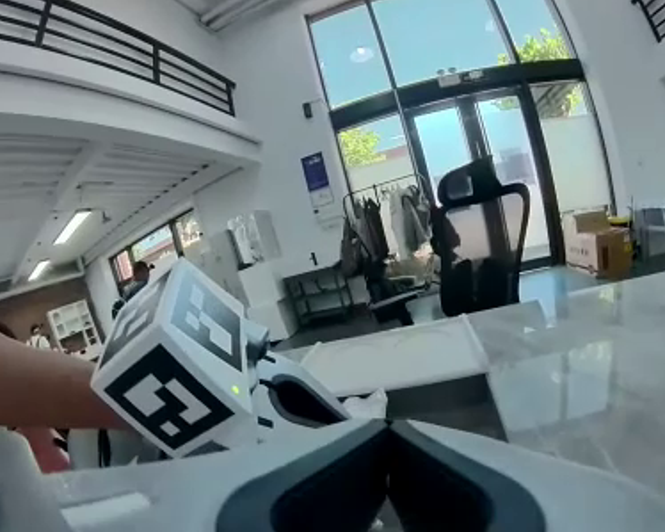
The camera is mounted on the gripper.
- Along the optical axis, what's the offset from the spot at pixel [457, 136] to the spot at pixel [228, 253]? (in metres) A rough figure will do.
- The front-to-back separation from the spot at pixel [457, 136] back to the spot at pixel [228, 253] is 0.6 m.
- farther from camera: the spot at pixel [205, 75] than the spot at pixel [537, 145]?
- Yes
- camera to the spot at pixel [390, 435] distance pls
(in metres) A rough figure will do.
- The z-distance from the camera to the spot at pixel [390, 435] is 0.1 m.
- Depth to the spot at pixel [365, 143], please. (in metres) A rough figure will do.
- The range from the camera to the spot at pixel [365, 143] is 3.3 m.
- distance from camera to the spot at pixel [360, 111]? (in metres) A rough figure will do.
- Seen from the camera, the spot at pixel [360, 111] lies at a depth of 3.2 m.
